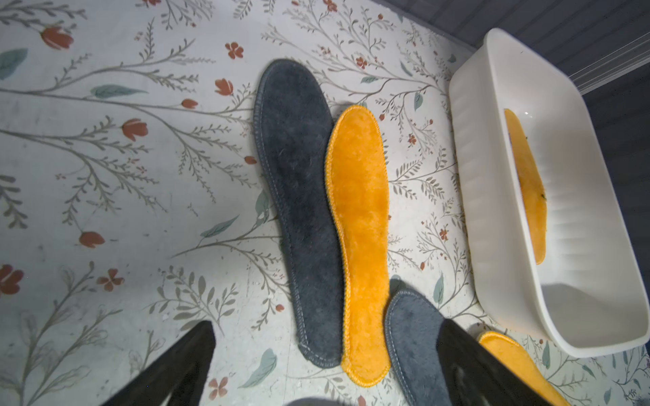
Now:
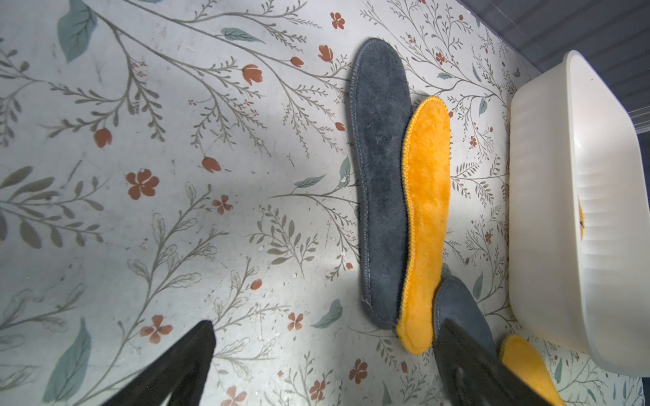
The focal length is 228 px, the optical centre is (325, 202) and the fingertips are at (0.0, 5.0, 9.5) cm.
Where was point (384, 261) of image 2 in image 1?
[317, 294]
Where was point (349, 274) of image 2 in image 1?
[280, 317]
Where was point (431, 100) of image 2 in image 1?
[351, 110]
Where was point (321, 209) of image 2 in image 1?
[238, 254]
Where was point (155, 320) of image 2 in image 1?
out of view
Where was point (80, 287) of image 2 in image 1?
out of view
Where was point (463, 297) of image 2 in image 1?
[419, 309]
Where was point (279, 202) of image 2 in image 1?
[183, 259]
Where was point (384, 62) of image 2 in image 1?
[292, 82]
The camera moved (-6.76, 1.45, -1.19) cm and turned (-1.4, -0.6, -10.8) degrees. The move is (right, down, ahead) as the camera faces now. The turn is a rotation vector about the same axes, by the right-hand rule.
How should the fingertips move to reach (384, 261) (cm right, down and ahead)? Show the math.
In image 1: (317, 294)
Lens distortion: small
Without the rotation = (317, 294) rotated by (1.4, 0.6, 10.8) degrees = (303, 285)
Parallax in x = 303 − 384 = -81 px
Pixels from centre = 303 − 325 = -22 px
Depth = (focal length × move right − pixels from centre × move ahead) ÷ parallax = (228 × (-6.76) − (-22) × (-1.19)) ÷ (-81) = (-1541.28 − 26.18) ÷ (-81) = -1567.46 ÷ (-81) = 19.4 cm
Right of the camera ≈ 5.0 cm
Down from the camera ≈ 4.7 cm
Offset = (right, down, depth) − fingertips = (5.0, 4.7, 19.4) − (0.0, 5.0, 9.5) = (5.0, -0.3, 9.9) cm
Is that point where the fingertips would close? no
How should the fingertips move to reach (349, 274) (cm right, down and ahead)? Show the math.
In image 1: (280, 317)
Lens distortion: small
Without the rotation = (280, 317) rotated by (1.4, 0.6, 10.8) degrees = (263, 300)
Parallax in x = 263 − 349 = -86 px
Pixels from centre = 263 − 325 = -62 px
Depth = (focal length × move right − pixels from centre × move ahead) ÷ parallax = (228 × (-6.76) − (-62) × (-1.19)) ÷ (-86) = (-1541.28 − 73.78) ÷ (-86) = -1615.06 ÷ (-86) = 18.8 cm
Right of the camera ≈ 2.0 cm
Down from the camera ≈ 5.6 cm
Offset = (right, down, depth) − fingertips = (2.0, 5.6, 18.8) − (0.0, 5.0, 9.5) = (2.0, 0.6, 9.3) cm
Is that point where the fingertips would close? no
